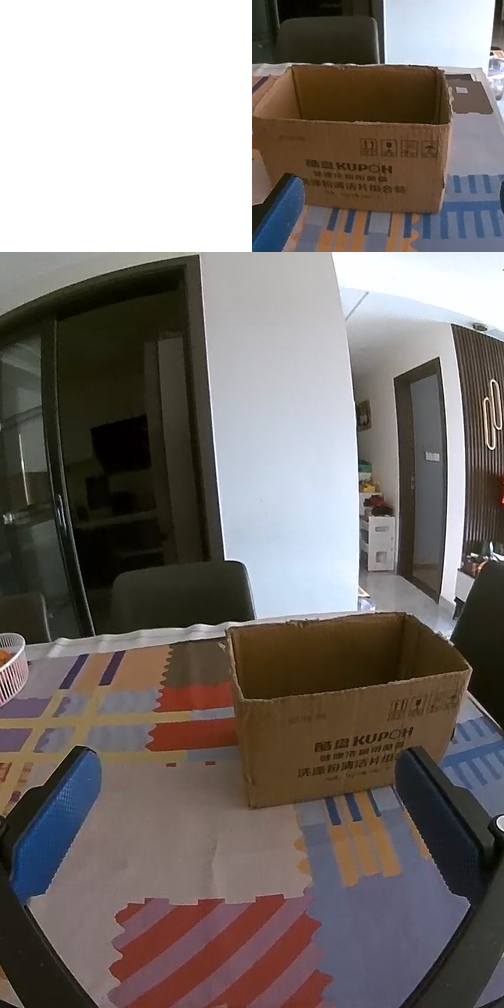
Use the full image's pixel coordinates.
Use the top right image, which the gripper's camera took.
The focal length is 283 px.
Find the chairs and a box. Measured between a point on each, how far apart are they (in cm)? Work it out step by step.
Chairs: pixel (327, 39), depth ≈ 90.5 cm
Box: pixel (352, 147), depth ≈ 29.6 cm
Difference across the image ≈ 31.2 cm
Depth difference = 90.5 - 29.6 = 60.9 cm
Total distance = sqrt(difference across the image^2 + depth difference^2) = sqrt(31.2^2 + 60.9^2) = 68.4 cm
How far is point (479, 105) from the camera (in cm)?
60.2
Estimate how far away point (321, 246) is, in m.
0.304
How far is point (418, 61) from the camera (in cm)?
159.0
